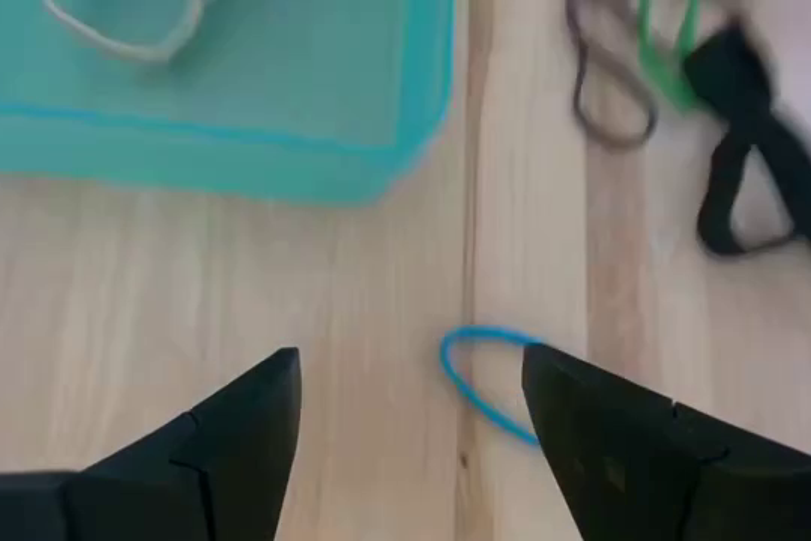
how far forward must the claw go to be level with the black strap at x=726, y=69
Roughly is fine. Reply in plain English. -> 9 centimeters or so.
Is the black strap at x=726, y=69 to your left, gripper-wise? Yes or no? -> No.
